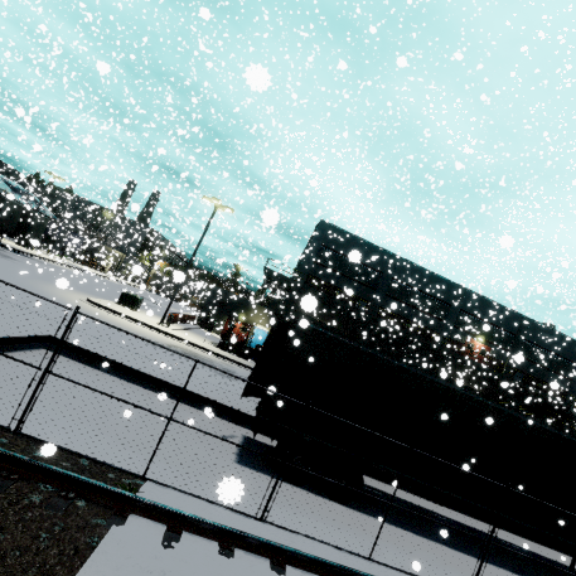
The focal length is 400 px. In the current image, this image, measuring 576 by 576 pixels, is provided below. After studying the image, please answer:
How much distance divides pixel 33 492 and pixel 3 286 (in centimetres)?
1891

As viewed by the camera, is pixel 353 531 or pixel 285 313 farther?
pixel 285 313

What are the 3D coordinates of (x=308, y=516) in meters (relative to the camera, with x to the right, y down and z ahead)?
(0.49, 5.00, 8.62)

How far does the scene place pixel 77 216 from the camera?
260ft

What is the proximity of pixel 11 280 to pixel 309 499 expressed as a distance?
864 inches

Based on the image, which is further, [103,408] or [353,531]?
[103,408]

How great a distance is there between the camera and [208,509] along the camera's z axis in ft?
20.7

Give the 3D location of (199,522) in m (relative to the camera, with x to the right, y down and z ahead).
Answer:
(-1.15, 3.18, 5.48)

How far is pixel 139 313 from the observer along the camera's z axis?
107 ft

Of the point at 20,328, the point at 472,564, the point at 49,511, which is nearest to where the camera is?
the point at 49,511

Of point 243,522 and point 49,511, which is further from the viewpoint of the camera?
point 243,522

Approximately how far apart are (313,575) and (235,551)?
3.83 feet

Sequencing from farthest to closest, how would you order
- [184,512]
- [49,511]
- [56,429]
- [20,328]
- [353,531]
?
1. [20,328]
2. [353,531]
3. [56,429]
4. [184,512]
5. [49,511]

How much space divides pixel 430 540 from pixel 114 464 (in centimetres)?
823

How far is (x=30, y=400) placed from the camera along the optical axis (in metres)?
6.71

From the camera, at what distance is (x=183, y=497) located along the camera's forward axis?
6455mm

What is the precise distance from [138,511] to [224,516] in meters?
1.48

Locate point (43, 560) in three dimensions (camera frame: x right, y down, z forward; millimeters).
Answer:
(-2364, 2691, 4137)

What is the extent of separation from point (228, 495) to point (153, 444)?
25.0ft

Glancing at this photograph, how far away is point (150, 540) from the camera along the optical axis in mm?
5013

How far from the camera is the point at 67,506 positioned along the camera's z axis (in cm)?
509

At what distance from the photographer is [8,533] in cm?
434

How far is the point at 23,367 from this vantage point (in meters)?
11.1
